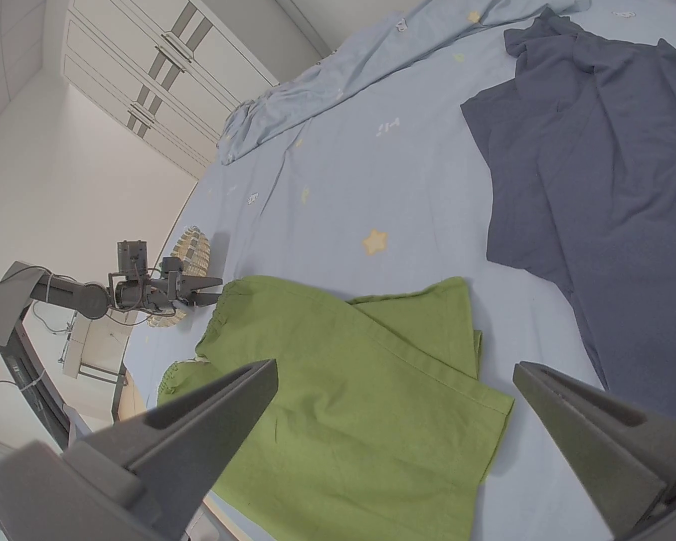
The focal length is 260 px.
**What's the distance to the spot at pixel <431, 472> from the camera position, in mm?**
It's 179 mm away.

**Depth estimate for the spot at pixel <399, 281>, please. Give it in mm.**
Somewhere near 280 mm.

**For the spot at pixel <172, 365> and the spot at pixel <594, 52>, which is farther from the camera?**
That's the spot at pixel <172, 365>.

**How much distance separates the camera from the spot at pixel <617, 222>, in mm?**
Close to 138 mm.

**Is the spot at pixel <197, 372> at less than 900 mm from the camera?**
yep

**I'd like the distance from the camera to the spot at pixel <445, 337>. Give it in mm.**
It's about 209 mm away.

